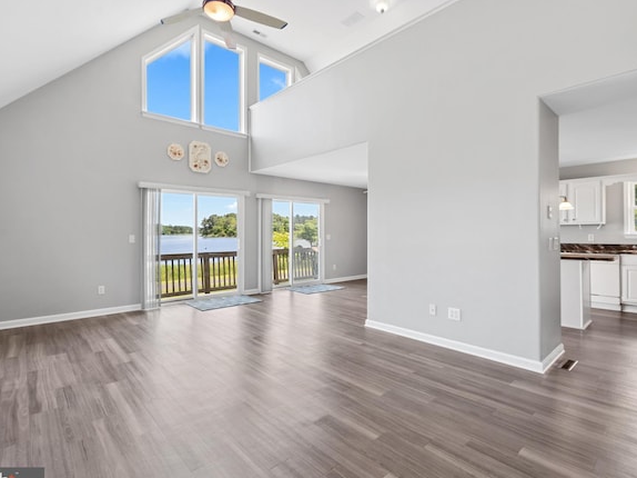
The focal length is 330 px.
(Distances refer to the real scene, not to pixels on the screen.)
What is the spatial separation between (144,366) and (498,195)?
3.82 m

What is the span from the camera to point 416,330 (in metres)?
3.95

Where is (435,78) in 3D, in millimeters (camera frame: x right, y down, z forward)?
(1314, -1808, 3665)

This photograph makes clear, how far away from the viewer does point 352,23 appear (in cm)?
616

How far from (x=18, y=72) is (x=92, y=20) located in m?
1.02

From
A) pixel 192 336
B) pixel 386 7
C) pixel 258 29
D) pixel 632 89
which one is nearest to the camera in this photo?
pixel 632 89

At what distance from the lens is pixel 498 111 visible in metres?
3.20

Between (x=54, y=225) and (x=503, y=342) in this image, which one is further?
(x=54, y=225)

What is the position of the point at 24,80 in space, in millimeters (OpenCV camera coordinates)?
(-3620, -1955, 3931)

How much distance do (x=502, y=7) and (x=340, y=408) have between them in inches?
152

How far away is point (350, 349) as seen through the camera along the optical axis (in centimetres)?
362

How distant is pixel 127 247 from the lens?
5.40 meters

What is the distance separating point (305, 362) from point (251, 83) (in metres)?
6.06

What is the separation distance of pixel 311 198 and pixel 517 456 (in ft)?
21.4

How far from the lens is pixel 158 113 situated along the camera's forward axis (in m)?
5.72

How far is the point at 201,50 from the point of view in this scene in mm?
6279

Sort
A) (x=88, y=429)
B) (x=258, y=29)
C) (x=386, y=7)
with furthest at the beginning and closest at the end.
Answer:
(x=258, y=29)
(x=386, y=7)
(x=88, y=429)

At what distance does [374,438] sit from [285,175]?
580cm

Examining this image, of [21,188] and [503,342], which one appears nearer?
[503,342]

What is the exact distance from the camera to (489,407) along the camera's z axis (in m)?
2.45

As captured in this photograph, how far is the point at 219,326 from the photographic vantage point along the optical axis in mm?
4576

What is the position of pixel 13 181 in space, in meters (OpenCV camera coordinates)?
(-4.21, -0.79, 4.44)

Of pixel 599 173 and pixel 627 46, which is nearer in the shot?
pixel 627 46
